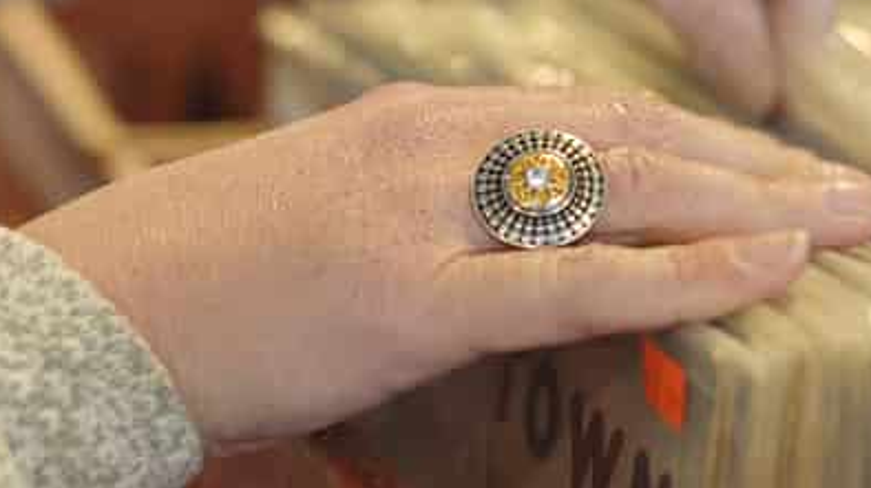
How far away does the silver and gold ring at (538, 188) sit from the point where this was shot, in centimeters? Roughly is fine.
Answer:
70 centimeters
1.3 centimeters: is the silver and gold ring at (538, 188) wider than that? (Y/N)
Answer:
Y
